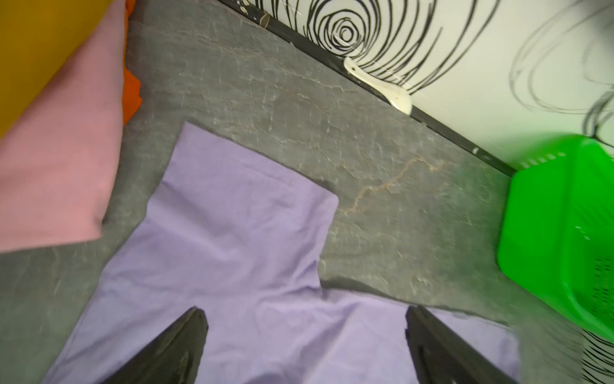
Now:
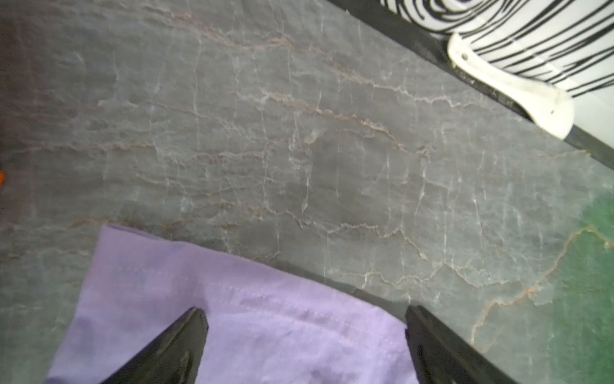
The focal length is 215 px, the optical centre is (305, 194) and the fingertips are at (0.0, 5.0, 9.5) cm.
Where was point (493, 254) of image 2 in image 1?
[366, 164]
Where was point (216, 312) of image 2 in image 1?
[230, 167]
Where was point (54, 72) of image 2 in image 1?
[161, 60]
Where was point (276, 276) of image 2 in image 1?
[257, 157]
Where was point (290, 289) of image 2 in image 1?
[264, 163]
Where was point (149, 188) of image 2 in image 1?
[200, 112]
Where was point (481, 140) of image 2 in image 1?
[359, 108]
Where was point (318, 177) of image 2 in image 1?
[276, 116]
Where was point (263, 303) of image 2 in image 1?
[251, 167]
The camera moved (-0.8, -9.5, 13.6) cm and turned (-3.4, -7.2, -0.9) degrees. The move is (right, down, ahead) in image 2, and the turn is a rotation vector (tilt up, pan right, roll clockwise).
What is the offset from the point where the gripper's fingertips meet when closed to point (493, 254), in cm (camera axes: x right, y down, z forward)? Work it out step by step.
Match in image 1: (366, 164)
Lens distortion: small, but non-square pixels can throw off triangulation
Depth ≈ 15.1 cm
Right of the camera ≈ 13.3 cm
Down from the camera ≈ 4.0 cm
Offset = (right, down, depth) - fingertips = (13.3, 4.0, 15.1) - (0.0, 5.0, 9.5) = (13.3, -1.0, 5.6) cm
Would the fingertips close on that exact spot? no
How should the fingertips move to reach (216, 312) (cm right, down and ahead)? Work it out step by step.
Match in image 1: (230, 167)
Lens distortion: small, but non-square pixels can throw off triangulation
Depth ≈ 10.6 cm
Right of the camera ≈ -4.4 cm
Down from the camera ≈ 5.5 cm
Offset = (right, down, depth) - fingertips = (-4.4, 5.5, 10.6) - (0.0, 5.0, 9.5) = (-4.4, 0.5, 1.1) cm
Would the fingertips close on that exact spot? maybe
